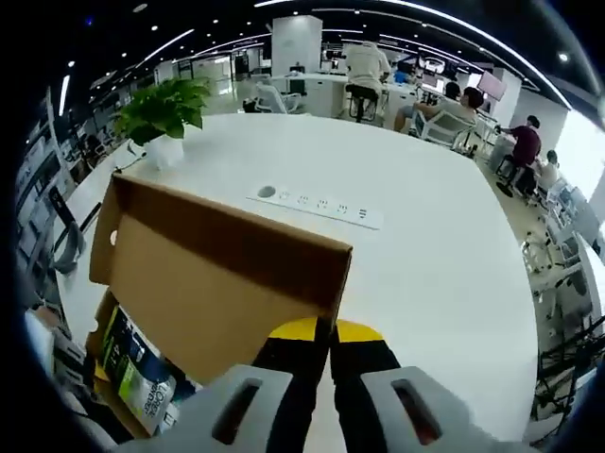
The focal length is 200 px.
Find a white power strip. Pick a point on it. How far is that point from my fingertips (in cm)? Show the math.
Where the fingertips would meet: pixel (334, 311), depth: about 12.8 cm
White power strip: pixel (317, 205), depth: about 40.9 cm
Forward = object depth - fingertip depth = 40.9 - 12.8 = 28.1 cm
Right of the fingertips: about -1.4 cm
Down from the fingertips: about -10.8 cm
Distance = sqrt(forward^2 + right^2 + down^2) = sqrt(28.1^2 + (-1.4)^2 + (-10.8)^2) = 30.1 cm
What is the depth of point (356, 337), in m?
0.086
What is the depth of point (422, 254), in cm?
33.5
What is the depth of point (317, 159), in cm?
53.7
